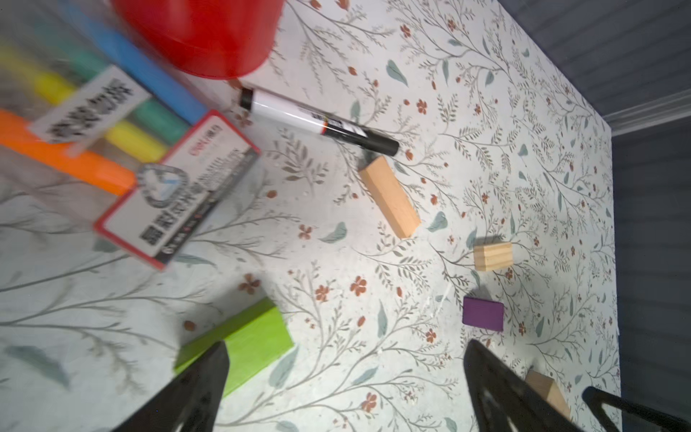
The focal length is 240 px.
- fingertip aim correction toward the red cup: 75 millimetres to the left, then 112 millimetres up
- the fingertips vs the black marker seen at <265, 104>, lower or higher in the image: lower
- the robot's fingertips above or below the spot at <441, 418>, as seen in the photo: above
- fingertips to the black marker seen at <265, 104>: 57 millimetres to the left, then 76 millimetres up, then 133 millimetres forward
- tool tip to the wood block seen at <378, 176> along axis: 154 millimetres
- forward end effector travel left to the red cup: 111 millimetres
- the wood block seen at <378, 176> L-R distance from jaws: 32 millimetres to the right
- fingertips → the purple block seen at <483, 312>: 249 millimetres
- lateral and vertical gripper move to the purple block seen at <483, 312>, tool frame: 160 millimetres to the right, then 130 millimetres down
